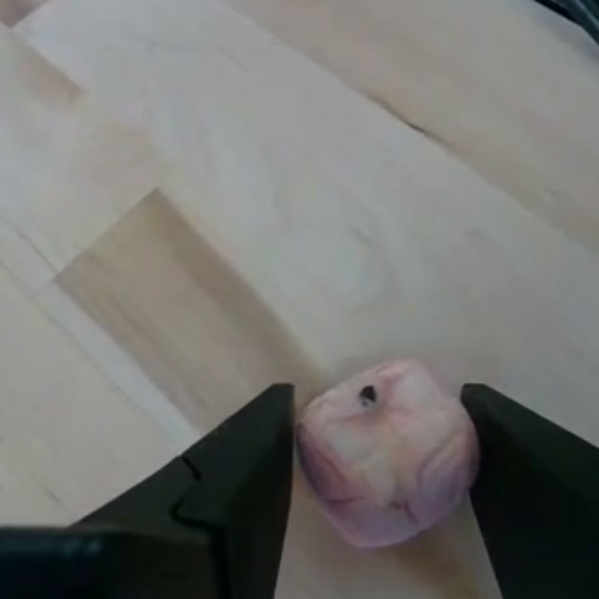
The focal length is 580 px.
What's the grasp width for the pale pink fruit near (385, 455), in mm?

28 millimetres.

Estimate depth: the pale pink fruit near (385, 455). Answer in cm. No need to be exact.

9 centimetres.

